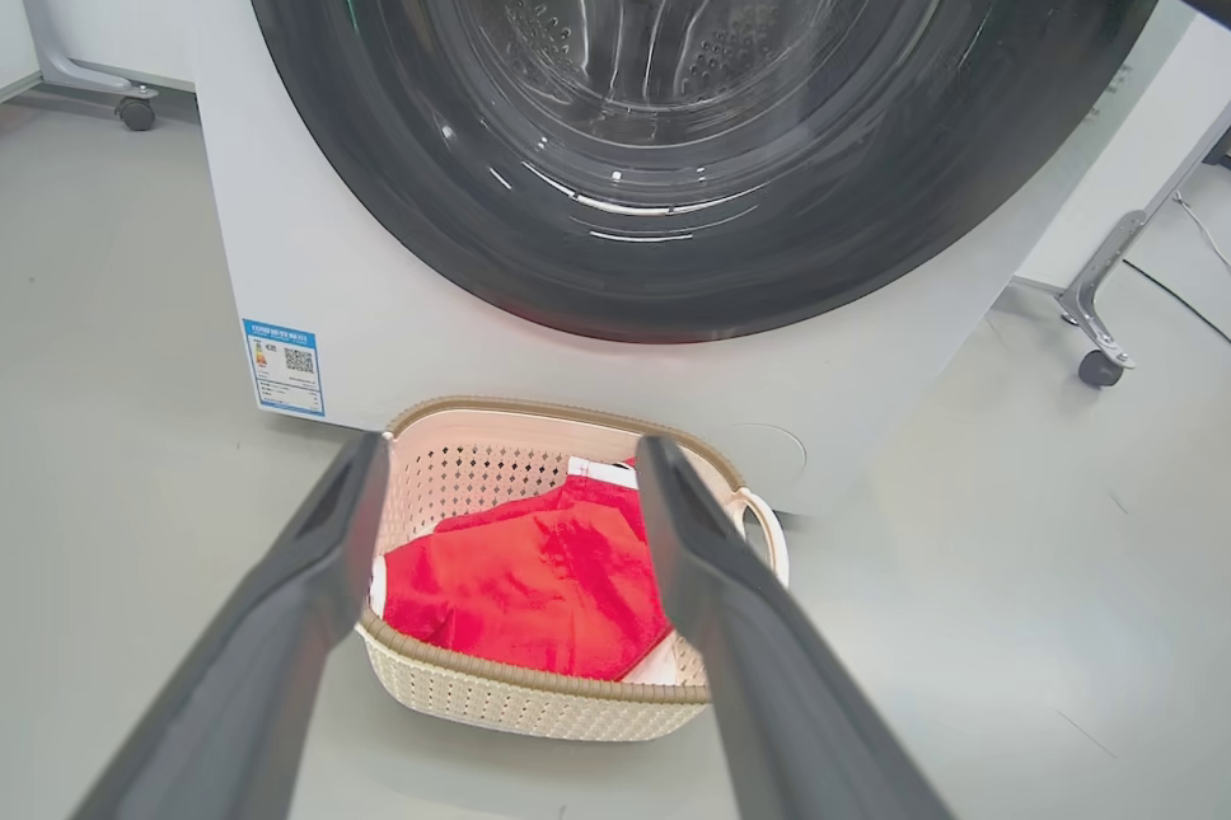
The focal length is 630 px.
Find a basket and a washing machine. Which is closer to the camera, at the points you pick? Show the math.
Basket: pixel (486, 449), depth ≈ 51.1 cm
Washing machine: pixel (650, 154), depth ≈ 42.1 cm
Comparison: 42.1 < 51.1
Closer to the camera: washing machine
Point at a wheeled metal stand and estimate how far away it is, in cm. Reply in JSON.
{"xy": [68, 74], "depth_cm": 102.4}
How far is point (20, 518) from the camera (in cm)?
51.0
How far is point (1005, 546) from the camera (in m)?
0.674
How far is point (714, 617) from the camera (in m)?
0.072
